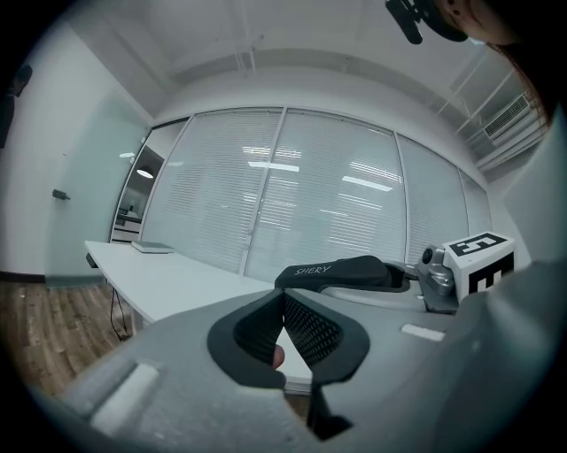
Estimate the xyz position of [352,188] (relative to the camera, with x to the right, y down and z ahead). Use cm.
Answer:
(49.3, -26.2, 88.6)

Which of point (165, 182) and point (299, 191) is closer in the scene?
point (299, 191)

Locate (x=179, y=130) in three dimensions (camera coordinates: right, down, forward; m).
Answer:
(-1.359, -1.225, 1.259)

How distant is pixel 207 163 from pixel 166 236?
712 millimetres

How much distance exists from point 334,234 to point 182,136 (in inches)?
70.62

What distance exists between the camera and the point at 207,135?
42.29 inches

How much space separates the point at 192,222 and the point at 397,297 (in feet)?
3.76

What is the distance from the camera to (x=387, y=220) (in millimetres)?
825

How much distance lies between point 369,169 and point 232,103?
1.53m

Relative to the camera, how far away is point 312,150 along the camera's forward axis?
3.157 feet

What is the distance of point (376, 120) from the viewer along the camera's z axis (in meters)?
0.98

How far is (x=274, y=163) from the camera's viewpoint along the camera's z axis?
37.60 inches

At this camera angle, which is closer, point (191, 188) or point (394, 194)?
point (394, 194)

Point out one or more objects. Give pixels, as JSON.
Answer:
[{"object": "glasses case", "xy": [341, 272]}]

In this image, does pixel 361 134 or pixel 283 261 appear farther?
pixel 361 134

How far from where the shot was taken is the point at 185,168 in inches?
39.81

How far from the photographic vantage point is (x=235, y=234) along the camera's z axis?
86.7cm

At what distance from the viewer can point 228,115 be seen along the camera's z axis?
1120mm
